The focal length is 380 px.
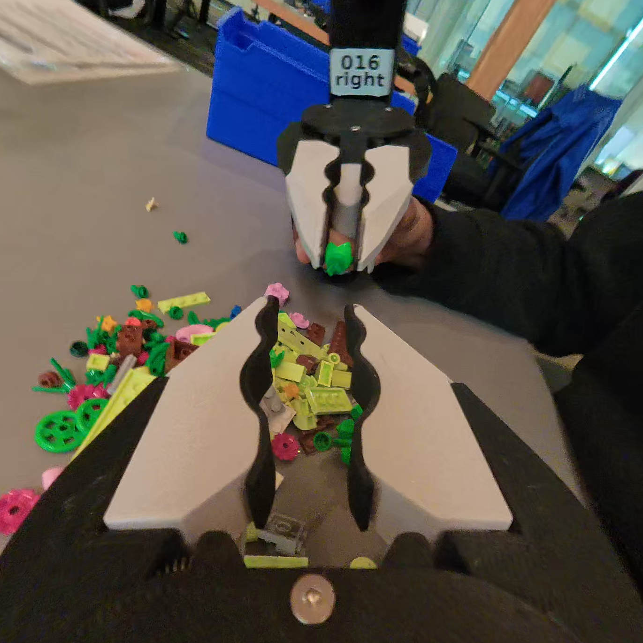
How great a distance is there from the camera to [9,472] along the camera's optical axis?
137mm

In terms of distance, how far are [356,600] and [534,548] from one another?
31 millimetres

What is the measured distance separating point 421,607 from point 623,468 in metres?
0.290

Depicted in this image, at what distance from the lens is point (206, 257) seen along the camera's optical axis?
28.1 centimetres

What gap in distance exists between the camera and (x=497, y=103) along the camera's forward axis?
5.165 m

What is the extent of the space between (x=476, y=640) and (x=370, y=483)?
1.12 inches

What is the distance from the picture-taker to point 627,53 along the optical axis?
14.852 feet

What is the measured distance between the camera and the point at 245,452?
0.242 feet

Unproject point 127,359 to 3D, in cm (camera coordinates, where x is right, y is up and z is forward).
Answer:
(-9.4, -1.9, 18.1)

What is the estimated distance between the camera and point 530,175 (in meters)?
1.836

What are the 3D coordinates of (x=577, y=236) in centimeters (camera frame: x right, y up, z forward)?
(26.6, 8.7, 40.2)

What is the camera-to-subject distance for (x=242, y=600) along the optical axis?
0.048 m

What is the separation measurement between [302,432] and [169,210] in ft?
0.688

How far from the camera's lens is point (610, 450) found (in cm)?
26.9

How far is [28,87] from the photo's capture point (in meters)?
0.345

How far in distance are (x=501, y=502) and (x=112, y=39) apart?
2.288ft

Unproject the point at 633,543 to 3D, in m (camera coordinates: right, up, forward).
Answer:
(0.192, -0.138, 0.228)
